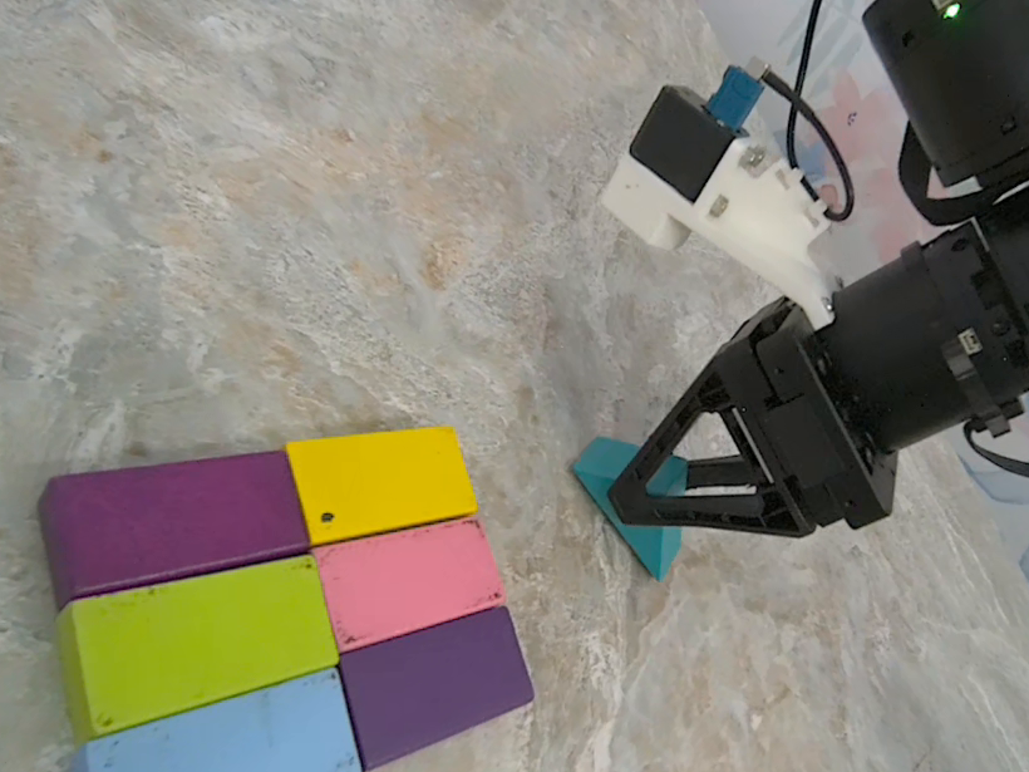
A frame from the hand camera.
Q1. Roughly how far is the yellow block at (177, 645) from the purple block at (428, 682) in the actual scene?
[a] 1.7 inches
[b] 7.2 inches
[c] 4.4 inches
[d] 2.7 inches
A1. [d]

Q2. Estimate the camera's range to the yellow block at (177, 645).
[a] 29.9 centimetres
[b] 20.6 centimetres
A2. [b]

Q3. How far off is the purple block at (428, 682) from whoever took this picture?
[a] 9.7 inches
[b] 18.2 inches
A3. [a]

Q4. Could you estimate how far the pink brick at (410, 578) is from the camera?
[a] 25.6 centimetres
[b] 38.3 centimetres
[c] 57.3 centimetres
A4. [a]

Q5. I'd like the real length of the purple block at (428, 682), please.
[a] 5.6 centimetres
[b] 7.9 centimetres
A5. [a]

